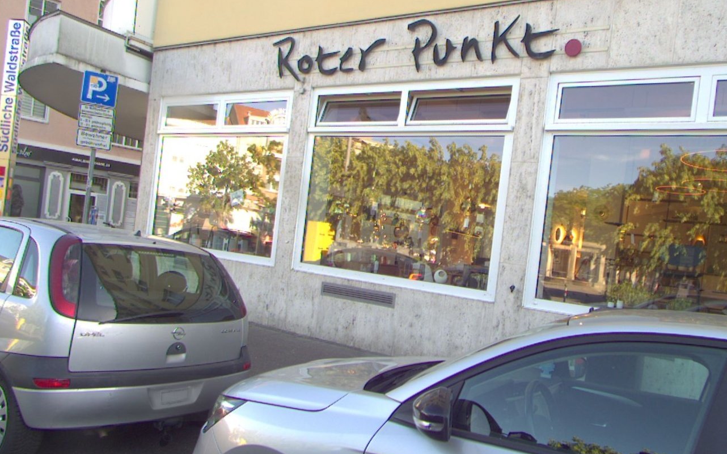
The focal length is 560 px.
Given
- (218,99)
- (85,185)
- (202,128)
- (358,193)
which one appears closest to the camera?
(218,99)

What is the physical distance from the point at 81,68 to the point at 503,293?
7.98m

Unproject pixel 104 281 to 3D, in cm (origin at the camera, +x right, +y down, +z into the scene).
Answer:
(-159, 33, 364)

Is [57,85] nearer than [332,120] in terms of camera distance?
No

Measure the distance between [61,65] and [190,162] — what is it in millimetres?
2490

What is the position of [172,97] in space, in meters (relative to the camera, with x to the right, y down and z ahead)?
(-3.35, -2.19, 10.54)

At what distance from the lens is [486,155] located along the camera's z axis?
42.1 feet

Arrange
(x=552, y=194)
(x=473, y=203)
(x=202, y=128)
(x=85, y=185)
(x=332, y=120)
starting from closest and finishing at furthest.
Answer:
(x=552, y=194)
(x=332, y=120)
(x=202, y=128)
(x=473, y=203)
(x=85, y=185)

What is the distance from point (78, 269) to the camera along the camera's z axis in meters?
3.61

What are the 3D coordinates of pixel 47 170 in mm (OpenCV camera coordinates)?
(-13313, -2252, 25680)

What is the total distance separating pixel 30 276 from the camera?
348 centimetres

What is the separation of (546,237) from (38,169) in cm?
2518

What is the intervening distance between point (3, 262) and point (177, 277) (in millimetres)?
1015

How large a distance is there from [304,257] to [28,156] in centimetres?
2143

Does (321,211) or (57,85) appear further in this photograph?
(57,85)

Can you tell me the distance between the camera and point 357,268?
905 cm

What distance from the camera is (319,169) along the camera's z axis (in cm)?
868

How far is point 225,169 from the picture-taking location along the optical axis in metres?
11.9

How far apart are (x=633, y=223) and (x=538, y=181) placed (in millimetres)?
14074

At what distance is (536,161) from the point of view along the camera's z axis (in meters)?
6.28

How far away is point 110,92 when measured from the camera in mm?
8102

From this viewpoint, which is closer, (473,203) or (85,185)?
(473,203)

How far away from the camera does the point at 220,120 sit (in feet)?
31.8
